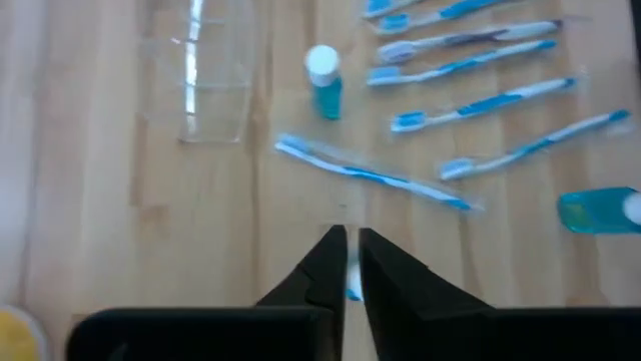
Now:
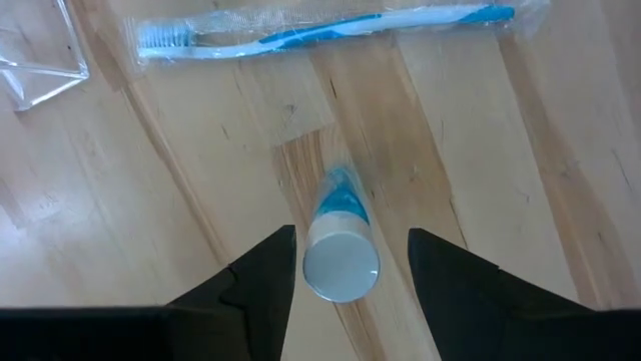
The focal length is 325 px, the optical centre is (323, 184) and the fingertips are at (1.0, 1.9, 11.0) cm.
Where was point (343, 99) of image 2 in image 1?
[372, 213]
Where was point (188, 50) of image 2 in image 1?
[305, 155]
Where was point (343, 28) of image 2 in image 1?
[387, 180]
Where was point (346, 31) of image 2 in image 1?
[388, 182]
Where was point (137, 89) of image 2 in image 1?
[260, 159]
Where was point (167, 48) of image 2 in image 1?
[294, 150]
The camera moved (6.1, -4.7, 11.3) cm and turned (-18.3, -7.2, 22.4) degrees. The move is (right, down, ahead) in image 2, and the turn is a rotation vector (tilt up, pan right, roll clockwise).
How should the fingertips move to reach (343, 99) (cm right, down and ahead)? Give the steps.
Same point in image 1: (372, 213)
Lens distortion: small
Corrected for the turn = (372, 213) rotated by (18.3, 7.2, -22.4) degrees = (403, 79)
Disparity in x = 403 - 343 = 60 px
Pixels from centre = 403 - 323 = 80 px
Depth = (focal length * move right - pixels from centre * move ahead) / disparity = (325 * 6.1 - 80 * 11.3) / 60 = (1982.5 - 904) / 60 = 1078.5 / 60 = 18.0 cm
Right of the camera = (x - centre x) * depth / focal length = (343 - 323) * 18.0 / 325 = 1.1 cm
Down from the camera = (y - centre y) * depth / focal length = (99 - 184) * 18.0 / 325 = -4.7 cm
From the fingertips = (right, down, depth) - fingertips = (1.1, -4.7, 18.0) - (1.0, 1.9, 11.0) = (0.1, -6.6, 7.0) cm
Between the fingers? no
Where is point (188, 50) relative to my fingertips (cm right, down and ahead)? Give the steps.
Same point in image 1: (305, 155)
Lens distortion: small
Corrected for the turn = (305, 155) rotated by (18.3, 7.2, -22.4) degrees = (314, 48)
Disparity in x = 314 - 188 = 126 px
Pixels from centre = 314 - 323 = -9 px
Depth = (focal length * move right - pixels from centre * move ahead) / disparity = (325 * 6.1 - (-9) * 11.3) / 126 = (1982.5 - (-101.7)) / 126 = 2084.2 / 126 = 16.5 cm
Right of the camera = (x - centre x) * depth / focal length = (188 - 323) * 16.5 / 325 = -6.9 cm
Down from the camera = (y - centre y) * depth / focal length = (50 - 184) * 16.5 / 325 = -6.8 cm
From the fingertips = (right, down, depth) - fingertips = (-6.9, -6.8, 16.5) - (1.0, 1.9, 11.0) = (-7.9, -8.7, 5.5) cm
Between the fingers? no
